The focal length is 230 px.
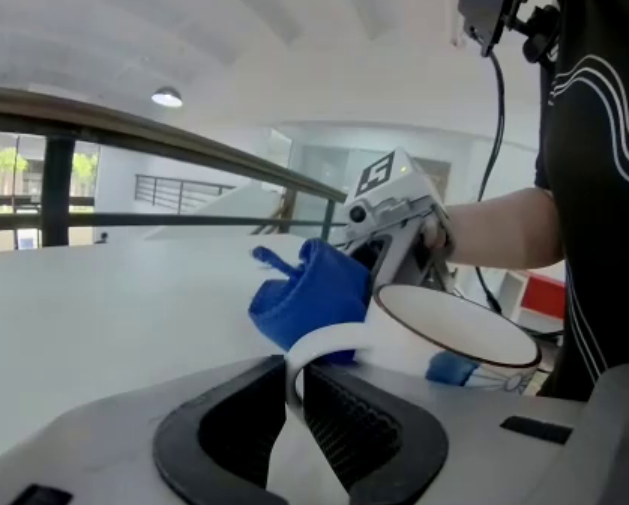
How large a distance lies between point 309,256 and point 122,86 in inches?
292.52

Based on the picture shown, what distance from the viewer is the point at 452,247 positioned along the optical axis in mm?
250

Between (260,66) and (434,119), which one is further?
(260,66)

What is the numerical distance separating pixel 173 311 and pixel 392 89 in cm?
399.5

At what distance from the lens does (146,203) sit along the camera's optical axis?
5280mm

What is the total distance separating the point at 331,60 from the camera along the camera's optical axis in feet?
10.648

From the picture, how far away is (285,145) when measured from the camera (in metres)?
4.962

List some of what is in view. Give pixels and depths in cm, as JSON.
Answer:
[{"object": "cloth", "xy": [311, 295], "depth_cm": 11.3}]

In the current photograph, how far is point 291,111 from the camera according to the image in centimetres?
368.6

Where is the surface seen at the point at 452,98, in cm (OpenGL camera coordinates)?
(202.3, 216.4, -264.3)

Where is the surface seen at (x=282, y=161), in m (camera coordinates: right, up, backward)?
(-0.724, 2.171, -5.118)

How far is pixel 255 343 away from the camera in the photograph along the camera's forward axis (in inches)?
7.95

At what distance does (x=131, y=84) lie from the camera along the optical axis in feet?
12.523

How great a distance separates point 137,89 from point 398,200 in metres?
7.295

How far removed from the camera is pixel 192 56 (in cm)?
350.1

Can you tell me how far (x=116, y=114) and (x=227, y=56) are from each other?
532.3cm

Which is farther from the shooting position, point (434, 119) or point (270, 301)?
point (434, 119)

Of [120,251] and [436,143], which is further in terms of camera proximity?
[436,143]
